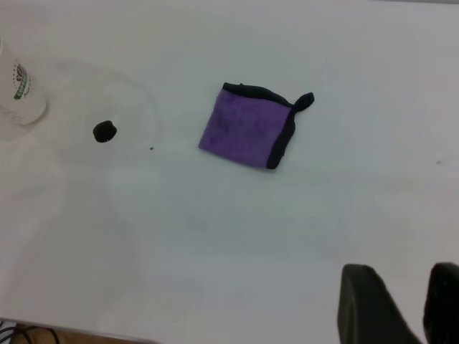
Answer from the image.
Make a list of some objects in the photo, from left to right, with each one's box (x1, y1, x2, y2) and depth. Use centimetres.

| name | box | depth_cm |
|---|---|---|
| white paper cup | [0, 38, 47, 125] | 59.6 |
| small black object | [93, 120, 117, 143] | 61.1 |
| purple cloth | [199, 90, 290, 168] | 59.3 |

